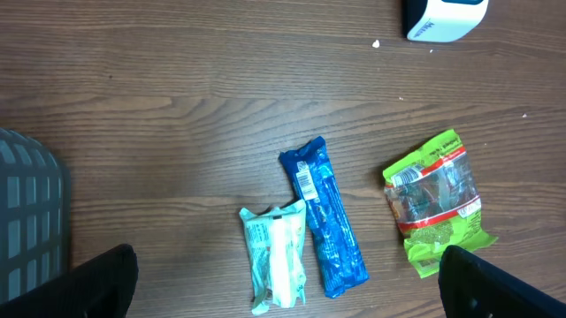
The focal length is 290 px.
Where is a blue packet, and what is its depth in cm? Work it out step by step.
Position in the image: (305, 162)
Edge pixels: (301, 148), (348, 288)
Size in pixels = sqrt((348 - 301)^2 + (288 - 148)^2) = 148 px
Physical size ≈ 18.6 cm
Depth = focal length * physical size / size in pixels = 290 * 18.6 / 148 = 36.4 cm
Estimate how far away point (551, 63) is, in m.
0.466
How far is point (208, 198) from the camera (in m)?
0.355
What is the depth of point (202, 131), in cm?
35.7
